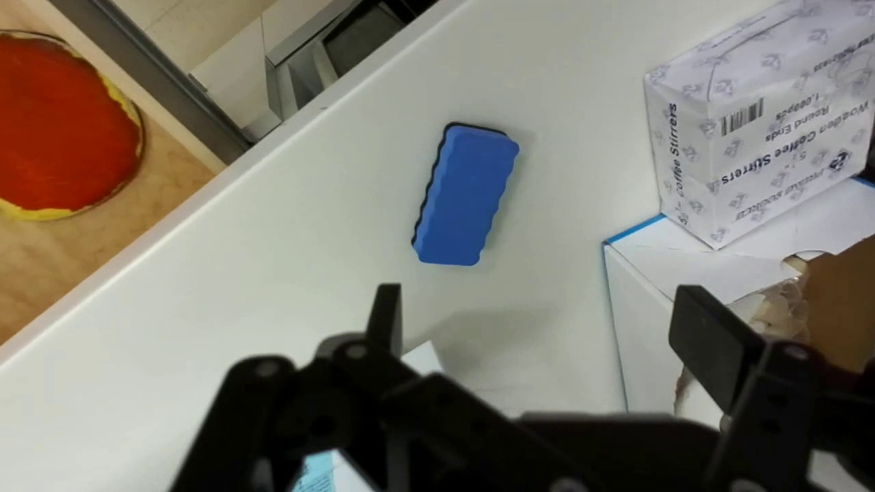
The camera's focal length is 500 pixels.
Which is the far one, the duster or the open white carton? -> the open white carton
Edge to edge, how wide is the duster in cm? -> 5.6 centimeters
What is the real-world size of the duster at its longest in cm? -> 10.9 centimeters
